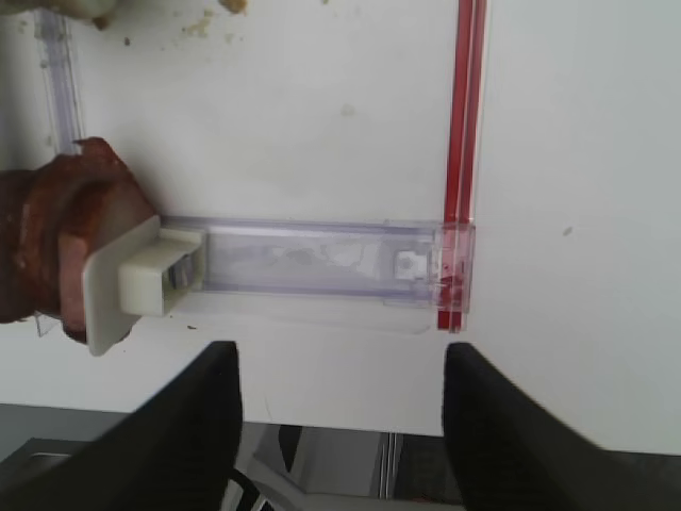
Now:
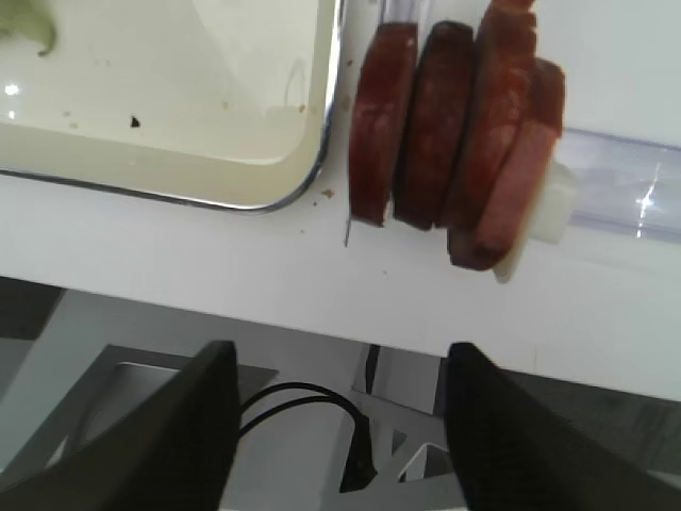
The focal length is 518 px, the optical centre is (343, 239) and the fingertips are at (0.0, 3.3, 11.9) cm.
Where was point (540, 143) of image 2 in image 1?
[77, 249]
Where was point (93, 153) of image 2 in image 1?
out of view
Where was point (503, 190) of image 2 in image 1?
[65, 286]
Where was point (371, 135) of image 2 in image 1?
out of view
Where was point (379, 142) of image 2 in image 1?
out of view
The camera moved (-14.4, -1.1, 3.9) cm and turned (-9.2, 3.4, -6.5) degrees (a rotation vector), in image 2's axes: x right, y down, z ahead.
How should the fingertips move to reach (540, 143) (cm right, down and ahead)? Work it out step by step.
Same point in image 1: (77, 249)
Lens distortion: small
Corrected for the turn = (77, 249) rotated by (9.2, -3.4, 6.5) degrees = (38, 131)
Parallax in x = 38 - 540 = -502 px
Pixels from centre = 38 - 343 = -305 px
Depth = (focal length * move right - pixels from centre * move ahead) / parallax = (518 * (-14.4) - (-305) * 3.9) / (-502) = (-7459.2 - (-1189.5)) / (-502) = -6269.7 / (-502) = 12.5 cm
Right of the camera = (x - centre x) * depth / focal length = (540 - 343) * 12.5 / 518 = 4.8 cm
Down from the camera = (y - centre y) * depth / focal length = (143 - 239) * 12.5 / 518 = -2.3 cm
From the fingertips = (right, down, depth) - fingertips = (4.8, -2.3, 12.5) - (0.0, 3.3, 11.9) = (4.8, -5.6, 0.6) cm
If I closed now, would that point be between the fingertips? no
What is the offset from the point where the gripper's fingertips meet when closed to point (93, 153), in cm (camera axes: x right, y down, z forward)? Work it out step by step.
Same point in image 1: out of view, so can't triangulate
Estimated depth: about 19.3 cm
Right of the camera = (x - centre x) * depth / focal length = (93 - 343) * 19.3 / 518 = -9.3 cm
Down from the camera = (y - centre y) * depth / focal length = (153 - 239) * 19.3 / 518 = -3.2 cm
From the fingertips = (right, down, depth) - fingertips = (-9.3, -3.2, 19.3) - (0.0, 3.3, 11.9) = (-9.3, -6.5, 7.4) cm
If I closed now, would that point be between the fingertips? no
